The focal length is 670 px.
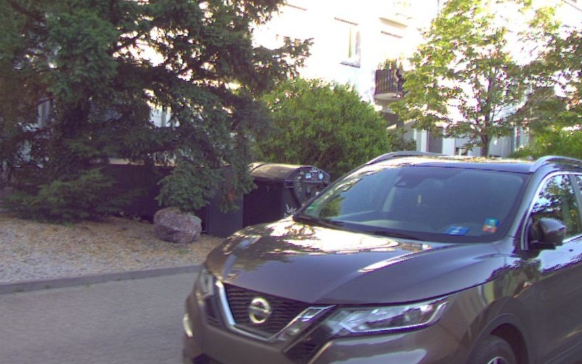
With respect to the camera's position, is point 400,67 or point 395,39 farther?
point 395,39

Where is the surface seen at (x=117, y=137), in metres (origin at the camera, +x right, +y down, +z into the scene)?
(-2.74, -0.69, 10.39)

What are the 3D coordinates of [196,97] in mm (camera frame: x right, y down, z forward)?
(-1329, -1139, 9394)

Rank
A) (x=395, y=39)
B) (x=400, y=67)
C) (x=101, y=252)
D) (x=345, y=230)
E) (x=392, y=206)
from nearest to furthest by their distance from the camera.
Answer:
(x=345, y=230), (x=392, y=206), (x=101, y=252), (x=400, y=67), (x=395, y=39)

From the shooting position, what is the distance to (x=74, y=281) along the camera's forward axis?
7.45 meters

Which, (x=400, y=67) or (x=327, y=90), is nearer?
(x=327, y=90)

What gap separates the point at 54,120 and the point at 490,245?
28.2ft

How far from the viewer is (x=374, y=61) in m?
26.1

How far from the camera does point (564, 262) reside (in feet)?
14.3

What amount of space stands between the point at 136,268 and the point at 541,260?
5.23 meters

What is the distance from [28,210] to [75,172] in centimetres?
104

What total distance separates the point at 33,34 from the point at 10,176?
3.58 meters

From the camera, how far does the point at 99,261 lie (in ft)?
27.4

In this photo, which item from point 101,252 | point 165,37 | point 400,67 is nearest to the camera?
point 101,252

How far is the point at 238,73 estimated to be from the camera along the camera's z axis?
39.6ft

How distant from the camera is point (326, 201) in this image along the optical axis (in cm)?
515

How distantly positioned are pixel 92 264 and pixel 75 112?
3609 mm

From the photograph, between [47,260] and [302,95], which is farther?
[302,95]

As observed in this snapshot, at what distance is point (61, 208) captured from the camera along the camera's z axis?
10.2 m

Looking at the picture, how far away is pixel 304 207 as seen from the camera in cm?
495

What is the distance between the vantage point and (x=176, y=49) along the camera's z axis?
9.51m

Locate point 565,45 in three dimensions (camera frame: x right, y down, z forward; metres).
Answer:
(8.28, -4.07, 23.05)

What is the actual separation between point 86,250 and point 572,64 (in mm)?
16877
